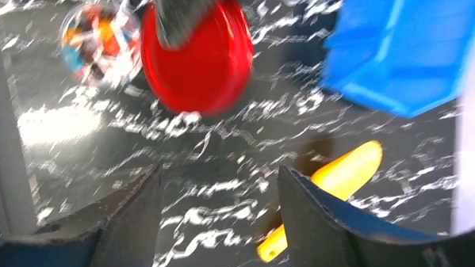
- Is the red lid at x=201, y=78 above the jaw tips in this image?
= yes
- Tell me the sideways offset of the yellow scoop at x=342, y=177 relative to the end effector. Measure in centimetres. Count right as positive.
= +17.0
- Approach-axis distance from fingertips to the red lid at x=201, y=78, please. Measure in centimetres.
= 3.2
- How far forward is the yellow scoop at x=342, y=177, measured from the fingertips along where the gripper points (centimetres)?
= 14.9
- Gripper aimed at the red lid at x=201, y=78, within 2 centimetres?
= no
